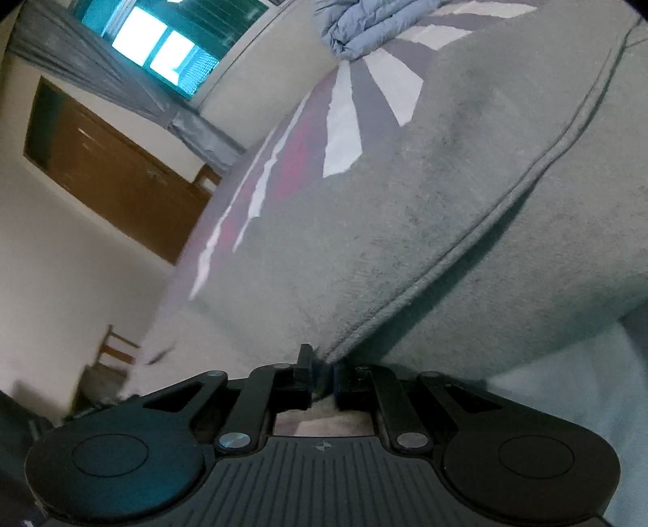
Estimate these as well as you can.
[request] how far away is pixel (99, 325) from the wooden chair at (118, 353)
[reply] About 32 centimeters
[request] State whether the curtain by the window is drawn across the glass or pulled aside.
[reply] Pulled aside
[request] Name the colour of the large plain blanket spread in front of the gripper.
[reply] Grey
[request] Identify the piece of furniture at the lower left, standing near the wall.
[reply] It is a wooden chair.
